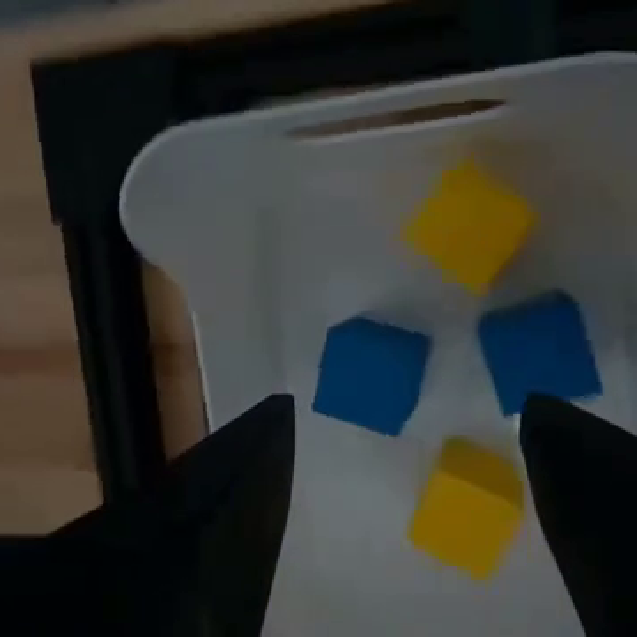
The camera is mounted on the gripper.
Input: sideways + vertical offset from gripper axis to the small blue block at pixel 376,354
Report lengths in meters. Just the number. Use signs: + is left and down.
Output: (+0.005, +0.020)
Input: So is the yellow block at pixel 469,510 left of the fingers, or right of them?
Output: right
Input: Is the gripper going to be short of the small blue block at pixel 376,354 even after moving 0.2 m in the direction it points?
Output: Nope.
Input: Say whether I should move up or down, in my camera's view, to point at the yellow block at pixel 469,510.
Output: down
